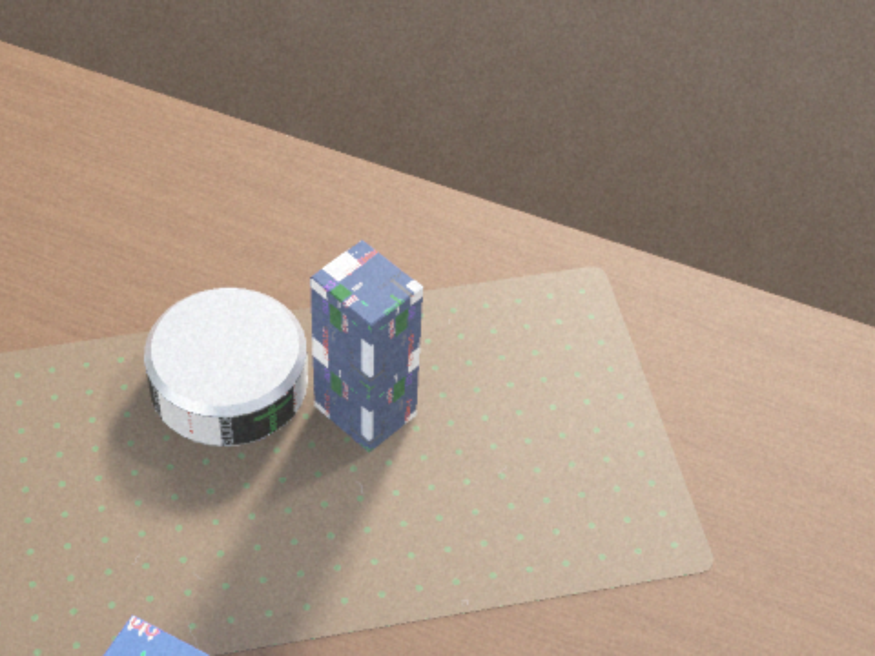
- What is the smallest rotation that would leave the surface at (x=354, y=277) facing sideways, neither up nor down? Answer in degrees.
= 90
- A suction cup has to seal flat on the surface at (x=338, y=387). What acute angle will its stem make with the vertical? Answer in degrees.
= 90
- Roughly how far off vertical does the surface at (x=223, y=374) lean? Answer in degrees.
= 90
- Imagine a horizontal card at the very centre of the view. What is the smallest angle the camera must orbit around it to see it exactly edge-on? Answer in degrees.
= 52
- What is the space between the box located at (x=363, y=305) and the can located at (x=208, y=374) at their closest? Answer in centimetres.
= 0.6
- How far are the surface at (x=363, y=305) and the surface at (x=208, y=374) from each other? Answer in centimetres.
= 10.8
